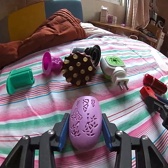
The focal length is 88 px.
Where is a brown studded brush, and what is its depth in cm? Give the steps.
Location: (78, 69)
Edge pixels: (64, 77), (92, 60)
Apparent size = sqrt((92 - 64)**2 + (77 - 60)**2) = 33 px
True size ~ 6.0 cm
Depth = focal length * true size / apparent size = 88 * 6.0 / 33 = 16.0 cm
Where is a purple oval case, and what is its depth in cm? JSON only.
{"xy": [85, 124], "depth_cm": 9.1}
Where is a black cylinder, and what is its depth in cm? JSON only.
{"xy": [94, 52], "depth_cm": 19.1}
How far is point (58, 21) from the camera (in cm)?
32.5
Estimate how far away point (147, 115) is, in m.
0.128
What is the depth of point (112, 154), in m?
0.091
